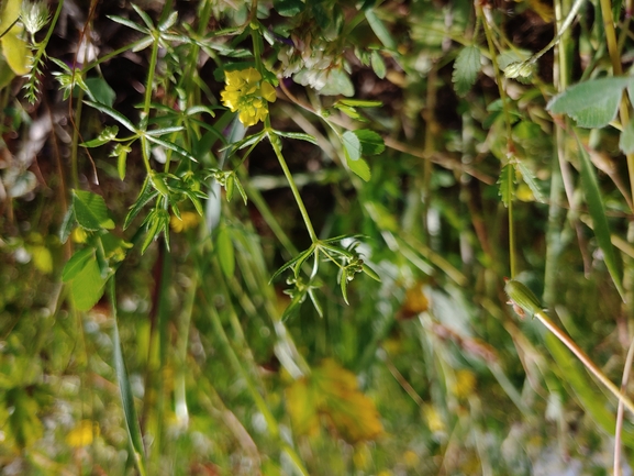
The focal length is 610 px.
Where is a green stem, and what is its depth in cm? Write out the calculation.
Position in the image: (291, 183)
Opposite edges: (266, 118), (315, 242)
Size in the image = sqrt((315 - 266)**2 + (242 - 118)**2) = 133 px
Actual size ~ 2.5 cm
Distance from the camera = focal length * actual size / size in the image = 610 * 2.5 / 133 = 11.5 cm
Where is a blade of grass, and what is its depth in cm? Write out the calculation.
Position in the image: (599, 217)
Opposite edges: (577, 137), (623, 300)
Size in the image = sqrt((623 - 577)**2 + (300 - 137)**2) = 169 px
Actual size ~ 3.7 cm
Distance from the camera = focal length * actual size / size in the image = 610 * 3.7 / 169 = 13.4 cm
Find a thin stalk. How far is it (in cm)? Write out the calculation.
Position in the image: (508, 134)
Opposite edges: (481, 7), (514, 275)
Size in the image = sqrt((514 - 481)**2 + (275 - 7)**2) = 270 px
Actual size ~ 5.6 cm
Distance from the camera = focal length * actual size / size in the image = 610 * 5.6 / 270 = 12.7 cm
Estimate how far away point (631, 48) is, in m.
0.155
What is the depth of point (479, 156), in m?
0.187
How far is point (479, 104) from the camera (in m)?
0.184
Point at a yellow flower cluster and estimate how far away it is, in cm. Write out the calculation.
Position in the image: (247, 95)
Opposite edges: (233, 72), (263, 120)
Size in the image = sqrt((263 - 233)**2 + (120 - 72)**2) = 57 px
Actual size ~ 1.1 cm
Distance from the camera = focal length * actual size / size in the image = 610 * 1.1 / 57 = 11.8 cm
